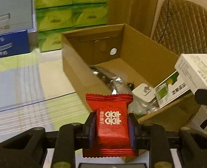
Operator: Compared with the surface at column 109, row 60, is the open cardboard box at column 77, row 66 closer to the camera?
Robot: Yes
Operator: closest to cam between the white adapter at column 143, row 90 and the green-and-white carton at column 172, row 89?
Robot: The green-and-white carton
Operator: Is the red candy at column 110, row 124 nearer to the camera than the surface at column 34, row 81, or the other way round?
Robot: The red candy at column 110, row 124
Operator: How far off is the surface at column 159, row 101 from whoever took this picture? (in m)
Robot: 0.387 metres
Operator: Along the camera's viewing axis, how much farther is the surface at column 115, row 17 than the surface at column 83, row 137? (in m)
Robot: 0.805 metres
